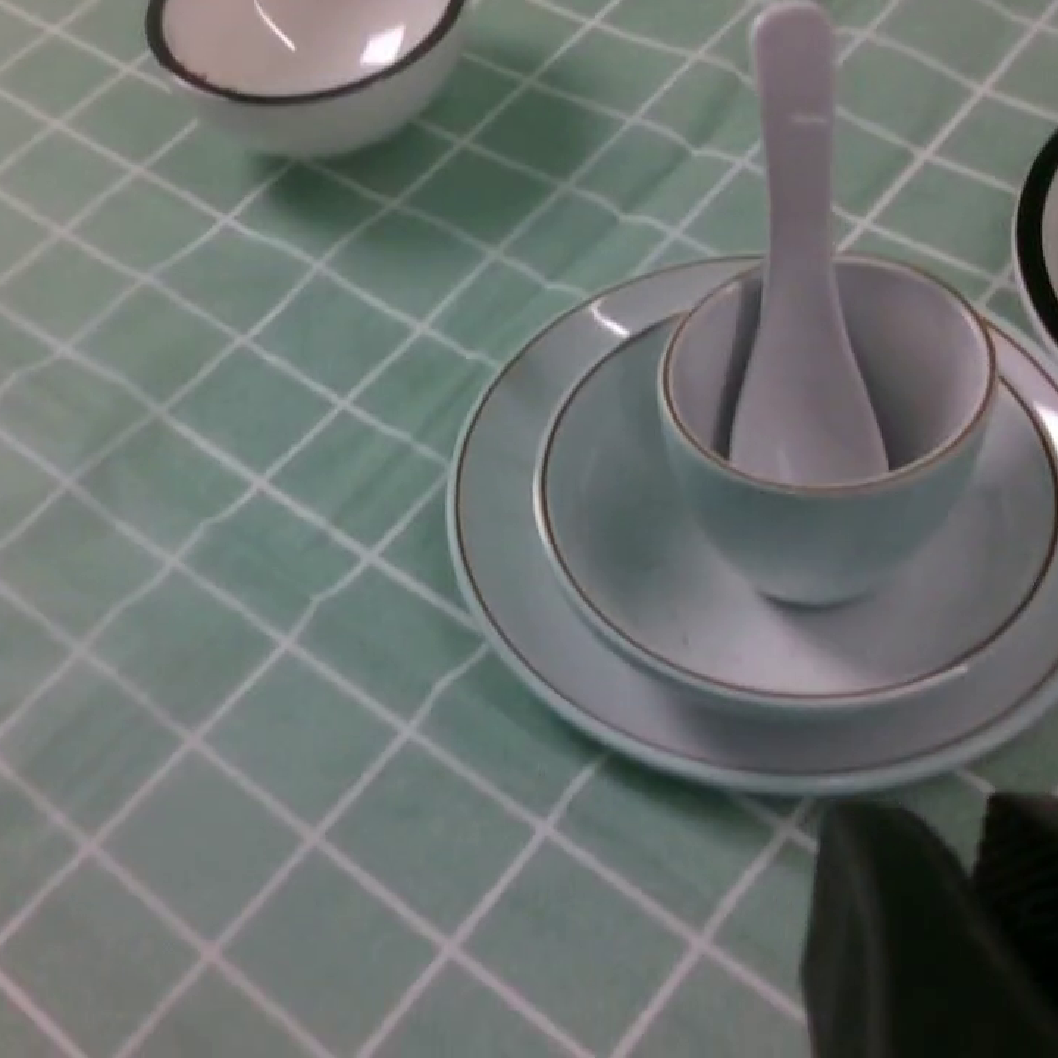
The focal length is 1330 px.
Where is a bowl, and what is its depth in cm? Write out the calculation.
Location: (303, 56)
Opposite edges: (174, 78), (447, 78)
Span in the image = 447 - 174 = 273 px
True span ≈ 9.3 cm
Distance = focal length × true span / span in the image = 1330 × 9.3 / 273 = 45.3 cm
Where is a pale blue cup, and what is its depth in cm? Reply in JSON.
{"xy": [813, 538], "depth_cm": 31.1}
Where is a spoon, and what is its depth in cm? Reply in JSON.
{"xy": [805, 435], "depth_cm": 33.3}
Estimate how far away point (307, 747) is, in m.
0.374
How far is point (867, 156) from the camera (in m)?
0.468
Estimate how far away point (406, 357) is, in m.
0.446
